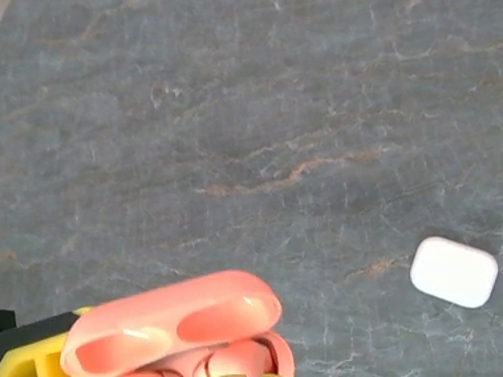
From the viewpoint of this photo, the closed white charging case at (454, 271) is 38.6 centimeters away.
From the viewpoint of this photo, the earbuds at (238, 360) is 14.8 centimeters away.
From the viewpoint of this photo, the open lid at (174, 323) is 14.1 centimeters away.
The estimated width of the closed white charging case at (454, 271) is 6.0 centimeters.
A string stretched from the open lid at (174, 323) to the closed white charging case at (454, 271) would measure 29.9 centimeters.
